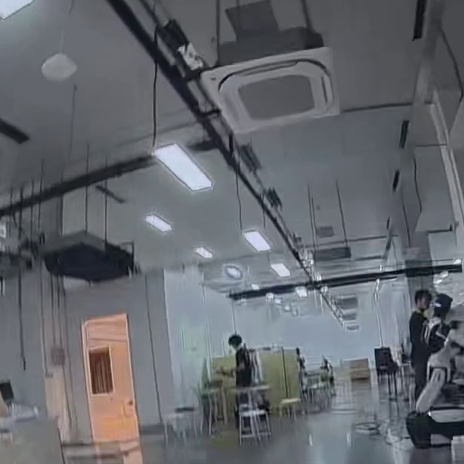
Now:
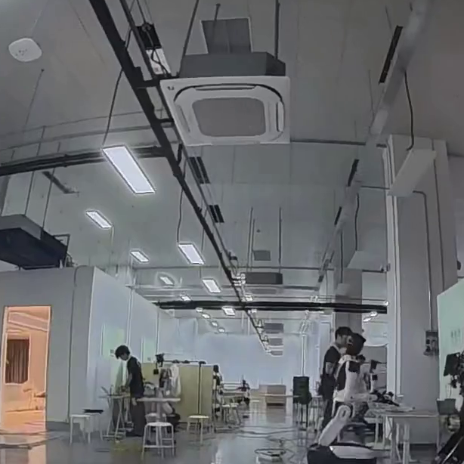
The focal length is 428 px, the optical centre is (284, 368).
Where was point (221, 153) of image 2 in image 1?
[271, 135]
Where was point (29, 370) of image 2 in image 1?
[113, 380]
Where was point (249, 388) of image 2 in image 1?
[332, 367]
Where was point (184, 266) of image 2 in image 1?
[251, 254]
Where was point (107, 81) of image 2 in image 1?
[145, 84]
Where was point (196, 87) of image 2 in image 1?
[237, 73]
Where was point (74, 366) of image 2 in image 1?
[158, 369]
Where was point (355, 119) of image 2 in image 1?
[400, 79]
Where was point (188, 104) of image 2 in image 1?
[233, 92]
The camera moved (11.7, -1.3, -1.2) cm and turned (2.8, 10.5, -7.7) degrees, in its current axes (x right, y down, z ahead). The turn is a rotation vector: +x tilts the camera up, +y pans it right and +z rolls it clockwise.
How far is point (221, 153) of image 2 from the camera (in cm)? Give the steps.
Match in image 1: (271, 135)
Lens distortion: too large to triangulate
Depth ≈ 697.9 cm
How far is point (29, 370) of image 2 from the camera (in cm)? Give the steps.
Match in image 1: (113, 380)
Lens distortion: too large to triangulate
Depth ≈ 674.2 cm
